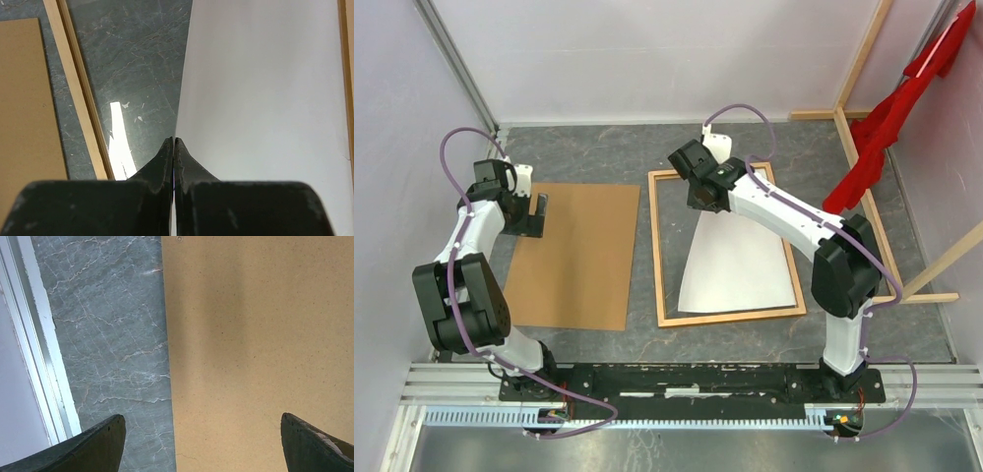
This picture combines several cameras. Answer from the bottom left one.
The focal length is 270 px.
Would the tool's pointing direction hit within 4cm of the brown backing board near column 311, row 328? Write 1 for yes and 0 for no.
0
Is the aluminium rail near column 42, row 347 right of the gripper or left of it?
left
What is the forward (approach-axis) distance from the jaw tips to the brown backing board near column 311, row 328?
approximately 7.2cm
